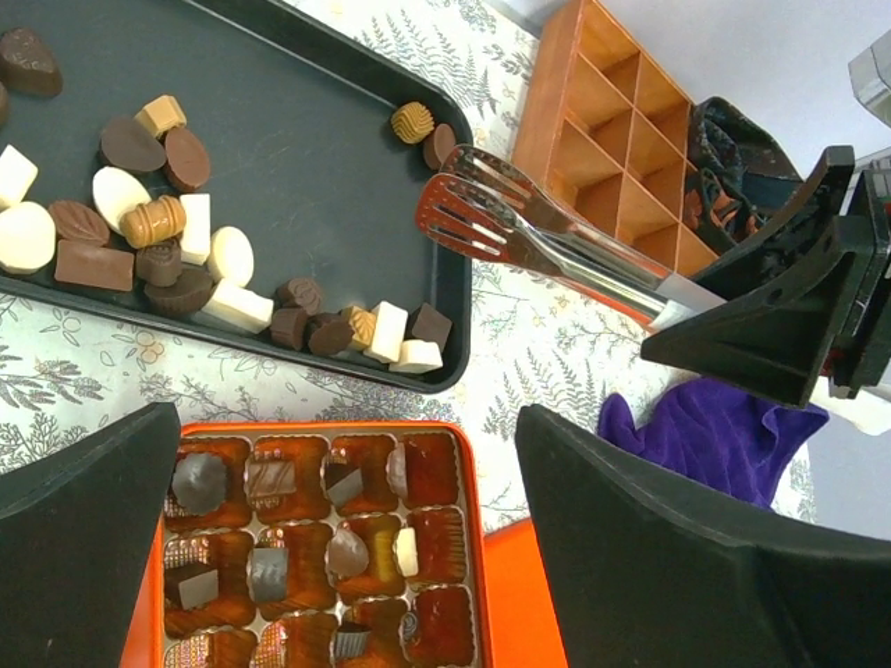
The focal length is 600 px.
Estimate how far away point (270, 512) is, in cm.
31.7
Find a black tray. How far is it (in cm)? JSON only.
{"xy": [290, 96], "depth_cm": 40.8}
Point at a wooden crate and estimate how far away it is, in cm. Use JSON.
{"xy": [606, 117], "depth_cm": 57.4}
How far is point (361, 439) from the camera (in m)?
0.329
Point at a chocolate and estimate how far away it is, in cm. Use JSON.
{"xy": [27, 73], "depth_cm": 30.5}
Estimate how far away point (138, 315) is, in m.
0.295
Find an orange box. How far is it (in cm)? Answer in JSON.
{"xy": [146, 632], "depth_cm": 24.3}
